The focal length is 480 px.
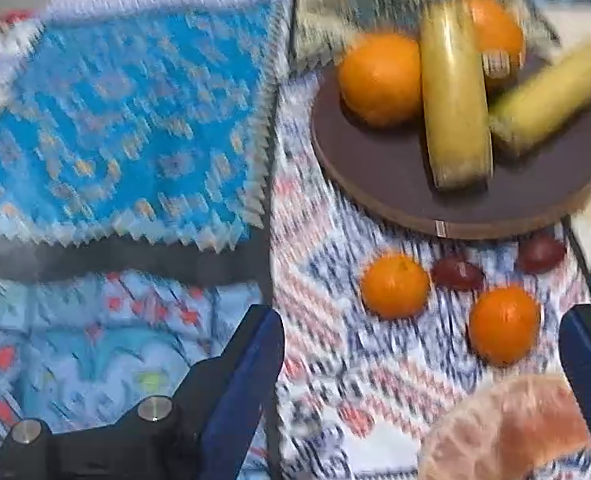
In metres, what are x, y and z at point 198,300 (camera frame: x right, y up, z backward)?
(-0.052, -0.032, -0.251)

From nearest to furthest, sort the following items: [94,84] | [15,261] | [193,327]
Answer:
[193,327]
[15,261]
[94,84]

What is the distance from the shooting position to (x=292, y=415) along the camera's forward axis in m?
0.210

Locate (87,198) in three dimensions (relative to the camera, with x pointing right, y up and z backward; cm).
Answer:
(-13.4, 2.2, -28.7)

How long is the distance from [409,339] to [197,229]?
0.134m

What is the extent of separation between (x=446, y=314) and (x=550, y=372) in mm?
59

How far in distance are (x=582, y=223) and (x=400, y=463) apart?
6.71 inches

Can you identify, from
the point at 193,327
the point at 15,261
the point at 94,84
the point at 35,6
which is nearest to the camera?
the point at 193,327

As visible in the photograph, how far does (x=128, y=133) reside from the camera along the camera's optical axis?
0.307 meters

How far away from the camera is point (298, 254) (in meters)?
0.258

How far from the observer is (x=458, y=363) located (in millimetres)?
212

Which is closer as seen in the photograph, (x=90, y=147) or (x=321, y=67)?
(x=90, y=147)

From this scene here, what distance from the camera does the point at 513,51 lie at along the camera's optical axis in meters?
0.271

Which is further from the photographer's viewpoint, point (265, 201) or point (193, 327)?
point (265, 201)

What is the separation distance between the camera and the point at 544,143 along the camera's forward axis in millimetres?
275

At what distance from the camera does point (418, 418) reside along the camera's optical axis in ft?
0.658

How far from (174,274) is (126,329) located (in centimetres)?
4.2

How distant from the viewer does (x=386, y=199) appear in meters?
0.256

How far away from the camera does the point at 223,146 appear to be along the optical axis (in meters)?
0.314

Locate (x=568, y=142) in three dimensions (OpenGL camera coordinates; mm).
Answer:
(173, 61, -268)

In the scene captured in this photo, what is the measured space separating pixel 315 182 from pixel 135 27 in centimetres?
25.8

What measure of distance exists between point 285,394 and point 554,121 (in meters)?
0.217
